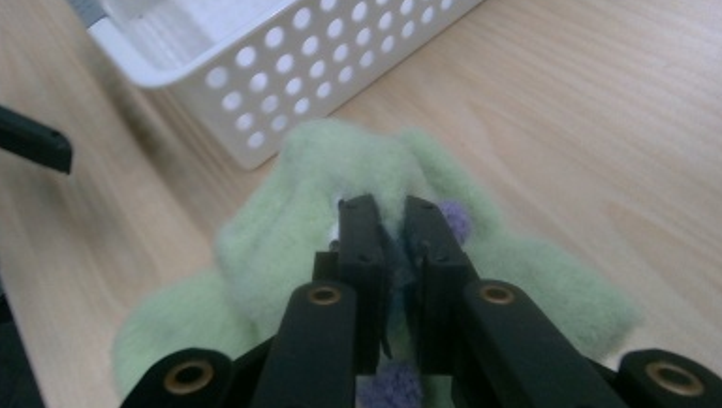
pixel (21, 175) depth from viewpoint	0.255 m.
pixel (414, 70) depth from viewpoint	0.240 m.
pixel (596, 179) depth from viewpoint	0.191 m.
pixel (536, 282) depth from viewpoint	0.124 m.
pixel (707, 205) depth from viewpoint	0.178 m.
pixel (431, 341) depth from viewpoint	0.079 m.
